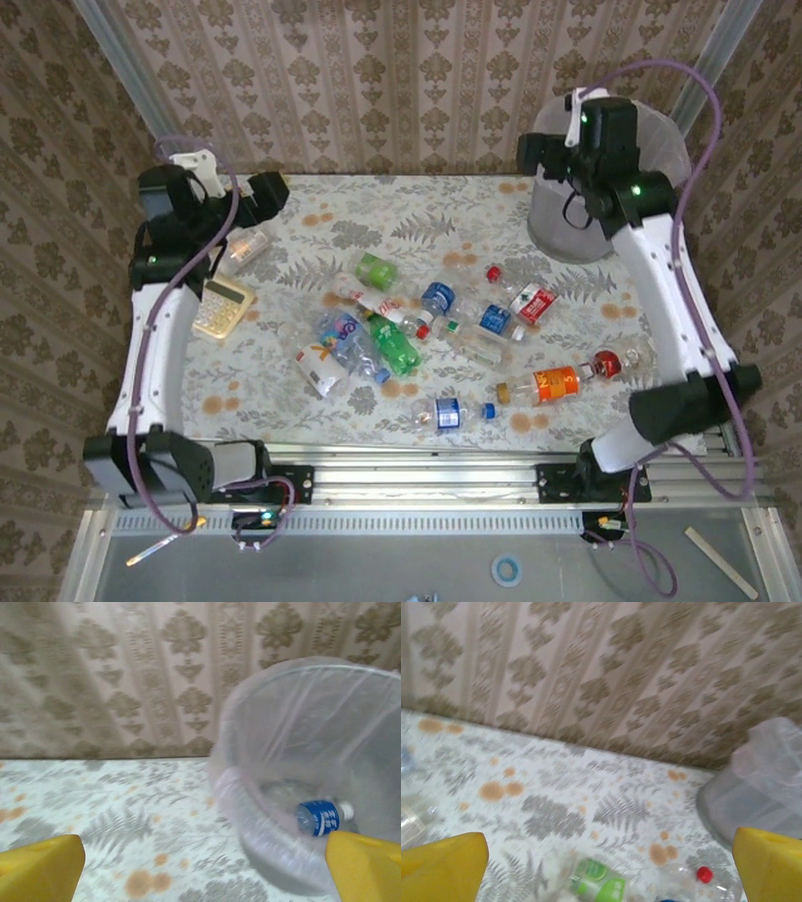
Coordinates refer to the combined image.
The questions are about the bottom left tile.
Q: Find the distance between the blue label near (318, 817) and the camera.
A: The blue label near (318, 817) sits about 16.2 inches away.
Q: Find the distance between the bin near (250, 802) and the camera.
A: The bin near (250, 802) sits about 8.3 inches away.
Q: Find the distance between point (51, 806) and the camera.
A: Point (51, 806) sits about 21.4 inches away.
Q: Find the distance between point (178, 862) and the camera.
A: Point (178, 862) sits about 17.8 inches away.
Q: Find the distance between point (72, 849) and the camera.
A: Point (72, 849) sits about 3.4 inches away.
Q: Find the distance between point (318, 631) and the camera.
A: Point (318, 631) sits about 14.2 inches away.
